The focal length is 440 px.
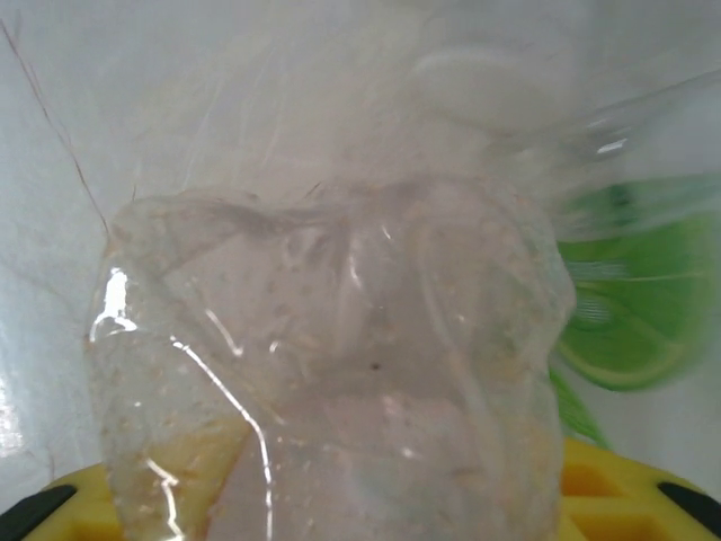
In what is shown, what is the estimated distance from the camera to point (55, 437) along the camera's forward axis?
11.7 centimetres

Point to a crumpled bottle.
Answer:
[338, 372]

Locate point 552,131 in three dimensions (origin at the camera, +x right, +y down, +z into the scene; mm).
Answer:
(61, -44, 137)

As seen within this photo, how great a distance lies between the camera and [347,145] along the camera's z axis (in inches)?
4.89

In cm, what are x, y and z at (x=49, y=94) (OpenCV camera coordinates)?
(-7.5, -4.4, 10.8)

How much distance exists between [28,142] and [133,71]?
3.1cm

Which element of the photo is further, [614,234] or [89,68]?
[614,234]

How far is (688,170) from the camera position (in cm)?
14.9

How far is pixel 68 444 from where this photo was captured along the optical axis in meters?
0.118

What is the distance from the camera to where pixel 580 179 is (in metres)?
0.141

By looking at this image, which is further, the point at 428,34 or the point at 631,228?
the point at 631,228

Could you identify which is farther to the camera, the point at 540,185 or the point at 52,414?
the point at 540,185

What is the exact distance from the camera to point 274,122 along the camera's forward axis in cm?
11.9

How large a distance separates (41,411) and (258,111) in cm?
9.8

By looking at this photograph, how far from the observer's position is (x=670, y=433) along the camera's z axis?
6.34 inches

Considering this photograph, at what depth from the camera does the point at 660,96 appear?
0.143 metres

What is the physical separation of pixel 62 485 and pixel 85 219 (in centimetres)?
7.1

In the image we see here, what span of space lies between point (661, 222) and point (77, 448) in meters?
0.193
